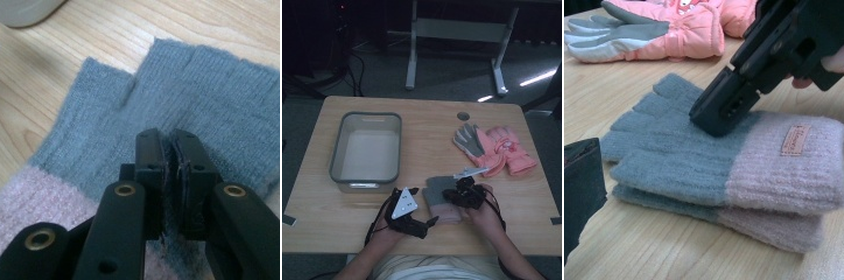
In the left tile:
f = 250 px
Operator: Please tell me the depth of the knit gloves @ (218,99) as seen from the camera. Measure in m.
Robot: around 0.101 m
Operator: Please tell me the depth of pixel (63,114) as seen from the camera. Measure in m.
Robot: around 0.118 m
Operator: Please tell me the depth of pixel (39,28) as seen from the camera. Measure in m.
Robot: around 0.188 m
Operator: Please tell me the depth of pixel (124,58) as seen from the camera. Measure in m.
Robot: around 0.163 m
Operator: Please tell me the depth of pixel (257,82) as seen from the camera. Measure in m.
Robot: around 0.099 m
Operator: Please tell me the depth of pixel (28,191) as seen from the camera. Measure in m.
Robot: around 0.101 m
